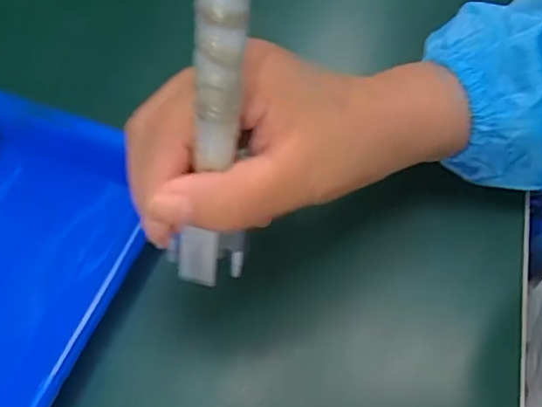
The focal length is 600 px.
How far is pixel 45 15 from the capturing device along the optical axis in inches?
29.44

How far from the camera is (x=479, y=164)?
1.033 feet

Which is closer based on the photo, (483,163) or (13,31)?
(483,163)

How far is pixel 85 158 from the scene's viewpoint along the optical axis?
0.345 metres

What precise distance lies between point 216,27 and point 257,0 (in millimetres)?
1084

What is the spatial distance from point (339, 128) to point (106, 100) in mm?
654

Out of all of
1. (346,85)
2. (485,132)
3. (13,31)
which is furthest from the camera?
(13,31)

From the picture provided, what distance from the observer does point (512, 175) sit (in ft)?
1.035

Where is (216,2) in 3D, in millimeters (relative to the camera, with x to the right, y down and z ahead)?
(-17, -62, 182)

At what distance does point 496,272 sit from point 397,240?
0.197 ft

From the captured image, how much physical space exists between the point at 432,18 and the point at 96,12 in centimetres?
92.5

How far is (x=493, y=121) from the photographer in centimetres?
28.5

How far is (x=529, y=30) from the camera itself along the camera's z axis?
0.279 meters

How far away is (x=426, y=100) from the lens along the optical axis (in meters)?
0.273

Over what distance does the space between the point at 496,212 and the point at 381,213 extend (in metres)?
0.066

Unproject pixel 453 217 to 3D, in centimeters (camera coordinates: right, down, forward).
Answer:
(10.6, 0.8, 34.1)

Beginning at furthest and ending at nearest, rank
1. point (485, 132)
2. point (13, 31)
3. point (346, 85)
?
point (13, 31) > point (485, 132) > point (346, 85)

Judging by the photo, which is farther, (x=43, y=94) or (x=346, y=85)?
(x=43, y=94)

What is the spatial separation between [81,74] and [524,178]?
0.641 m

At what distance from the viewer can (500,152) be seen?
297 mm

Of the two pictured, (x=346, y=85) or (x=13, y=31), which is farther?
(x=13, y=31)

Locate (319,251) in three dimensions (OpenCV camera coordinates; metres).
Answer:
(0.029, 0.026, 0.354)

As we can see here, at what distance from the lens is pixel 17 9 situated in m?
0.745
